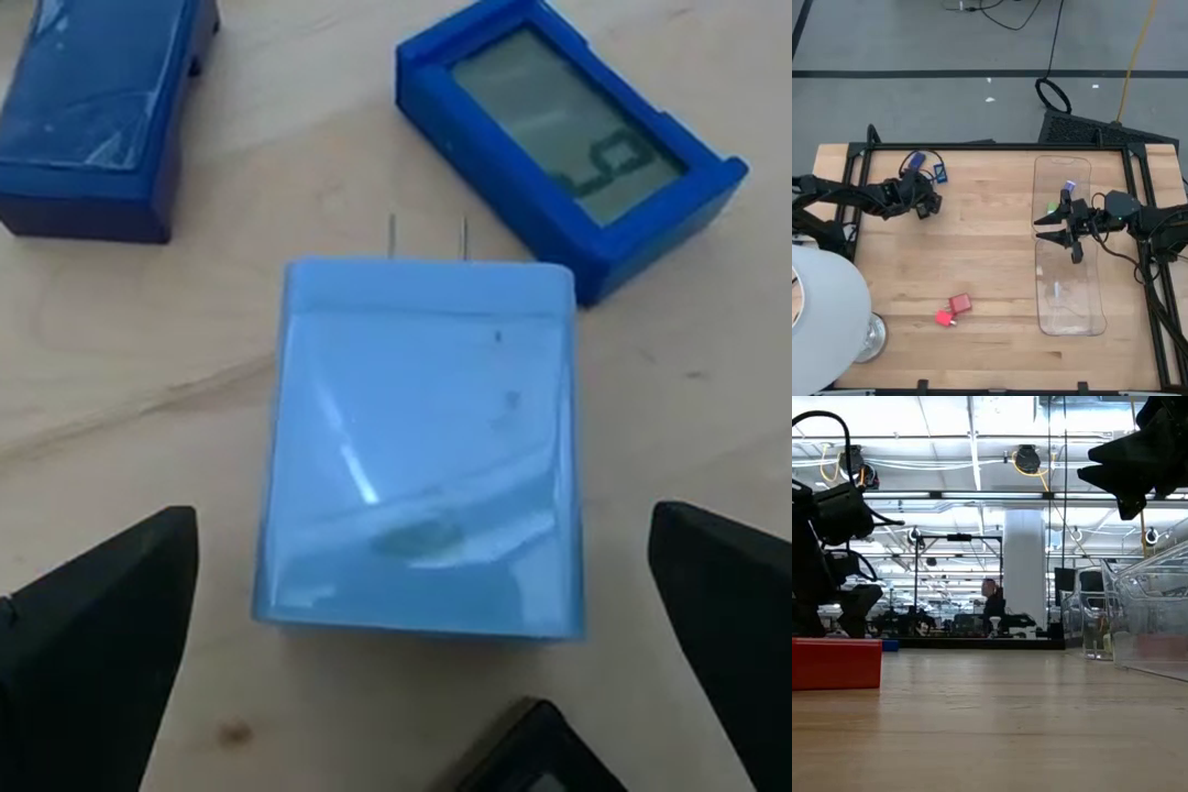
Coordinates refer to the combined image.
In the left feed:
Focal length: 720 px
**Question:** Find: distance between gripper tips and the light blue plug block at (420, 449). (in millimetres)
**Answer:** approximately 13 millimetres

